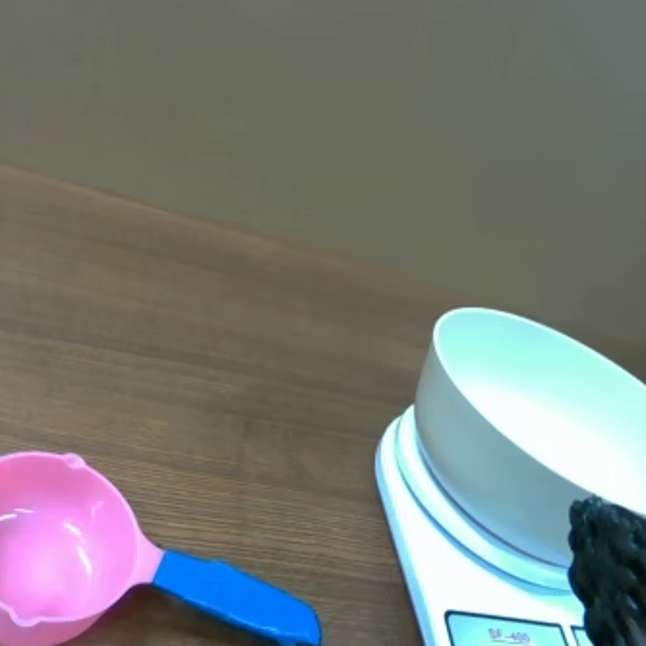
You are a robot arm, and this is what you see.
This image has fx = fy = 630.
Prompt: Which side, left or right, should the arm veer to deliberately nudge the white scale near (x=496, y=606)?
A: left
B: right
Response: B

Prompt: Which side edge of the frame is the white scale near (x=496, y=606) farthest from: right or left?
A: left
B: right
Response: A

